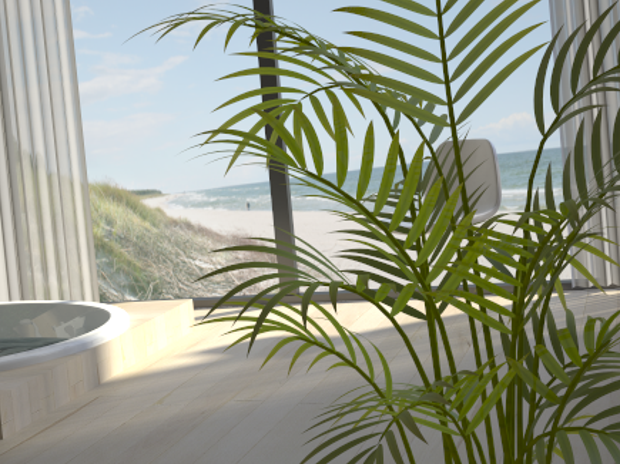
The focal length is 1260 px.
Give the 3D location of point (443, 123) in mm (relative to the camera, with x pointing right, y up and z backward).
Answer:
(165, 135, -1564)

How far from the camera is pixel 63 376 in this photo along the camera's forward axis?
13.0ft

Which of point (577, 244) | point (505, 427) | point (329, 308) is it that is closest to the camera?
point (505, 427)

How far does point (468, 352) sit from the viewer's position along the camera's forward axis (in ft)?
13.9

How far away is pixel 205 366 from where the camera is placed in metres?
4.38

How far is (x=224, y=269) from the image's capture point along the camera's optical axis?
1.51m

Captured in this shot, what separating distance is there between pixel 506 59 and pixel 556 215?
14321mm

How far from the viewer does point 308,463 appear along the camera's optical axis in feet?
10.1

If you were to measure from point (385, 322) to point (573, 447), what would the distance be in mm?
1936

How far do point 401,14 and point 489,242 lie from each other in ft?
47.1

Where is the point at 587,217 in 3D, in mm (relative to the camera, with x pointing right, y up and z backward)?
(335, 19, -1548)

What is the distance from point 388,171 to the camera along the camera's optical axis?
1.51 metres

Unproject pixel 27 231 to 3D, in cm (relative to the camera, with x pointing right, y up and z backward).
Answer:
(-130, 0, -574)

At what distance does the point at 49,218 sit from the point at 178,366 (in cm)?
163

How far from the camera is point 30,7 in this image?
568 centimetres

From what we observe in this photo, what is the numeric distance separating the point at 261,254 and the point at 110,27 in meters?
3.37

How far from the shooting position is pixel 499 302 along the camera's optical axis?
5.18 metres

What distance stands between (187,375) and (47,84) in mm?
1995

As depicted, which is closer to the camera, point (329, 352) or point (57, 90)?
point (329, 352)

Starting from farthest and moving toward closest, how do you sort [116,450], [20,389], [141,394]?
[141,394] > [20,389] > [116,450]

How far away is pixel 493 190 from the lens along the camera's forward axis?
16.1 feet

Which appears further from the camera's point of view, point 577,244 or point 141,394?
point 141,394

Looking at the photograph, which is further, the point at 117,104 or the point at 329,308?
the point at 117,104
